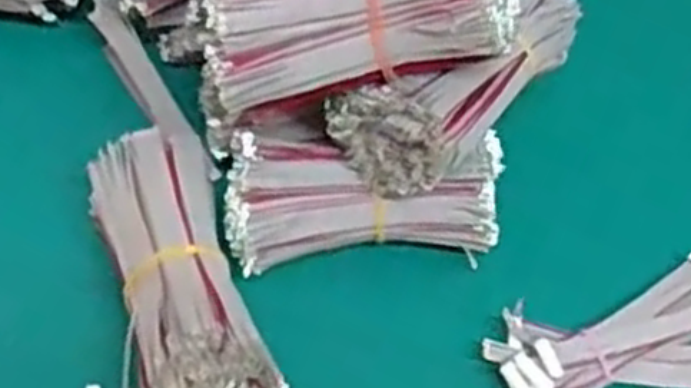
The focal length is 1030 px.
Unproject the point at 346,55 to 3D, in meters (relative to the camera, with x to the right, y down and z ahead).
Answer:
(0.000, -0.044, 0.326)

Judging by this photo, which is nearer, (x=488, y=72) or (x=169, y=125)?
(x=488, y=72)

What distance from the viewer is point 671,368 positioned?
0.346m

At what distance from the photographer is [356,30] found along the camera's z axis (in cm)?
32.3

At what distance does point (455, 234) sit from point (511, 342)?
4.3 cm

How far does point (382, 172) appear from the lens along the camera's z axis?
35.3 cm

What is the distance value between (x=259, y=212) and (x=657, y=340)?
0.472 ft

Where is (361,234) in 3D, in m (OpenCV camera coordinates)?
(0.006, 0.014, 0.367)

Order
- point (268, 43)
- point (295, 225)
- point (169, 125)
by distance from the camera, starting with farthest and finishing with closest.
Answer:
point (169, 125), point (295, 225), point (268, 43)

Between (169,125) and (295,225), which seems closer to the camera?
(295,225)

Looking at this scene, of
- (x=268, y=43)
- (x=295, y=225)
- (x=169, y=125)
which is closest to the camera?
(x=268, y=43)

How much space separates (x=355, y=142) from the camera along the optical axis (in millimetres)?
356

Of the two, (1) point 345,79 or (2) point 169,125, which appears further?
(2) point 169,125

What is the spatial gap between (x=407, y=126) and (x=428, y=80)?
0.017 metres

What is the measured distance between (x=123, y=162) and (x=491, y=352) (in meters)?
0.141

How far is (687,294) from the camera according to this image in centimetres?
36.4

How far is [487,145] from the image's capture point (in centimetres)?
36.6

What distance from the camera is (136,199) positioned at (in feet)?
1.168

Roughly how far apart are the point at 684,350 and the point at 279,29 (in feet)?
0.576

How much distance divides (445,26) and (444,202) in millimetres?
70

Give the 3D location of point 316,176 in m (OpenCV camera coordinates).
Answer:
(-0.010, -0.006, 0.362)

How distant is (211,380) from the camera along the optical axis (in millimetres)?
317

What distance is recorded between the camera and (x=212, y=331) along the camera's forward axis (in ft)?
1.035
